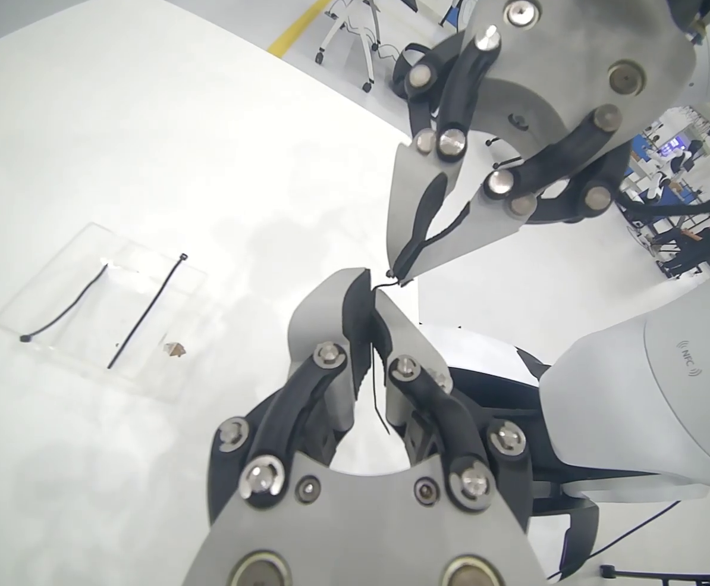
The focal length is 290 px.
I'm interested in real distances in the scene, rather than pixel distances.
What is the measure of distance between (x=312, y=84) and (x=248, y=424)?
24.99 inches

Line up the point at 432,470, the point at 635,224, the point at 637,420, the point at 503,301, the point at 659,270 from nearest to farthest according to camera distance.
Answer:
the point at 432,470 → the point at 637,420 → the point at 503,301 → the point at 659,270 → the point at 635,224

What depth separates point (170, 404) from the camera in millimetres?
214

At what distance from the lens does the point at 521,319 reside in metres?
1.71

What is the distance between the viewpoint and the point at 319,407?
84 millimetres

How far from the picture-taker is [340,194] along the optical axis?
16.45 inches

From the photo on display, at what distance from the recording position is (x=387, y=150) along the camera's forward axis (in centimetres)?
53.3

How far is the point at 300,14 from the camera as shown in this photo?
214.7 centimetres

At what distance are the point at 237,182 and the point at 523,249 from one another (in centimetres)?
228.0

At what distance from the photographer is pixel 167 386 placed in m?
0.22

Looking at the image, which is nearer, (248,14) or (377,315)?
(377,315)

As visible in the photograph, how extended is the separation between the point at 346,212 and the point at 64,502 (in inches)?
15.12

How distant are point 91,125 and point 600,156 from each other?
1.449ft

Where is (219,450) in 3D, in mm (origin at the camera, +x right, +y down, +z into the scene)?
(-32, 38, 67)

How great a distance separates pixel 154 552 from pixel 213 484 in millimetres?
191

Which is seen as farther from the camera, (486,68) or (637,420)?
(637,420)

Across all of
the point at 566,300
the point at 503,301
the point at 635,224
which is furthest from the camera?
the point at 635,224

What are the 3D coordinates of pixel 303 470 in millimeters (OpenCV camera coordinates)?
(-11, 39, 62)

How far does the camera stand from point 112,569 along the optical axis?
15.7 cm

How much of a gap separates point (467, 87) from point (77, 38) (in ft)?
1.80

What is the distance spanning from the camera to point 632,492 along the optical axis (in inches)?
12.73

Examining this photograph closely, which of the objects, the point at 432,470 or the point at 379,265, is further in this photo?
the point at 379,265

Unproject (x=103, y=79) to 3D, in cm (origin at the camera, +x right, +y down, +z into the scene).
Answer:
(-31.0, -26.2, 32.6)
